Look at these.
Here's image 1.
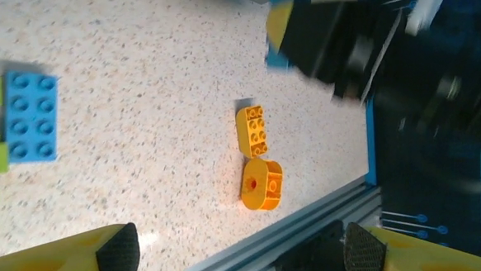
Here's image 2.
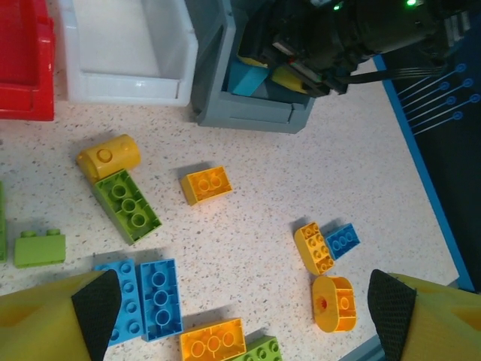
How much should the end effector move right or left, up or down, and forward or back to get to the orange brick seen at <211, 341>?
left: 3 centimeters, down: 18 centimeters, forward: 10 centimeters
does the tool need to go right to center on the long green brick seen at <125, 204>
no
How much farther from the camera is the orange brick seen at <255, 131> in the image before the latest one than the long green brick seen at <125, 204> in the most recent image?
13 centimeters
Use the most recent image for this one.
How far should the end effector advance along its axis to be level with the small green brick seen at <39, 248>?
10 centimeters
